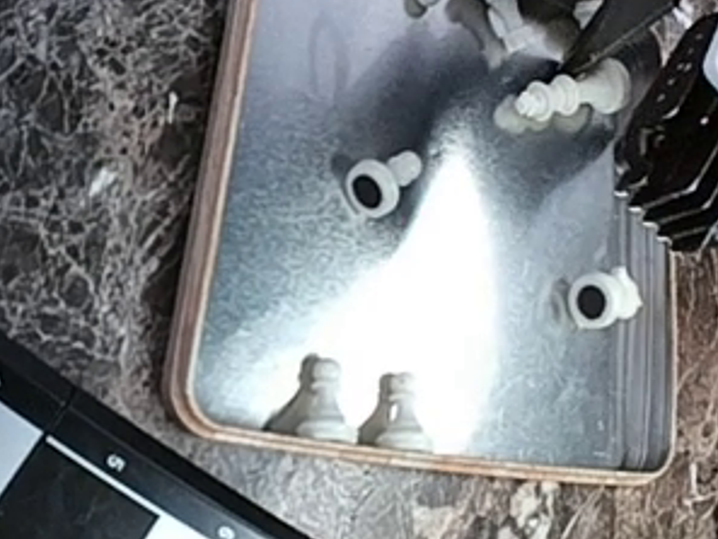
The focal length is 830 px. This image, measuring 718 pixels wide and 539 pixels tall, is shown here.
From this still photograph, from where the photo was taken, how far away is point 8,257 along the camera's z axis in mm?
190

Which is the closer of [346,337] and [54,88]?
[54,88]

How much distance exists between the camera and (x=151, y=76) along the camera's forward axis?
215 millimetres

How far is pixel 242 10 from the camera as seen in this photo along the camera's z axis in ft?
0.720

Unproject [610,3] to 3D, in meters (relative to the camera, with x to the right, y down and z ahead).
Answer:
(0.078, -0.077, 0.236)

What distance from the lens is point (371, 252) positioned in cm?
23.7

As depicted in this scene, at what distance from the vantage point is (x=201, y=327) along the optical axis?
7.82 inches

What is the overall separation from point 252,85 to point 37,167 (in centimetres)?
6.6

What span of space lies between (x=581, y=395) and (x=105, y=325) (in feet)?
0.503

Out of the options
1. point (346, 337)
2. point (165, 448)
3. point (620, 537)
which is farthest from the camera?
point (620, 537)

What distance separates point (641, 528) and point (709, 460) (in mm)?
44

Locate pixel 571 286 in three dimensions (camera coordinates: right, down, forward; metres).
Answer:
(0.071, 0.007, 0.271)

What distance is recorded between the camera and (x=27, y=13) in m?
0.201

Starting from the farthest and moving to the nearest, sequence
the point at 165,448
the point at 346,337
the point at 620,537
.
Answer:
the point at 620,537 > the point at 346,337 > the point at 165,448

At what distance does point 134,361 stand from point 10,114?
7.1 centimetres

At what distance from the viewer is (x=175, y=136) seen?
21.6 centimetres

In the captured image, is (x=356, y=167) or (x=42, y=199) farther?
(x=356, y=167)

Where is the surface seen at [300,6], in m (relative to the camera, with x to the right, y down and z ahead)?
(-0.016, -0.079, 0.241)

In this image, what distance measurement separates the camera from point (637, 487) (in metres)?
0.276

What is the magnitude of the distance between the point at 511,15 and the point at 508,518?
0.532 feet

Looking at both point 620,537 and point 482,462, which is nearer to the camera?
point 482,462

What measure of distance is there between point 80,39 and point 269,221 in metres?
0.071

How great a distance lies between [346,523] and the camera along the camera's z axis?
221 millimetres
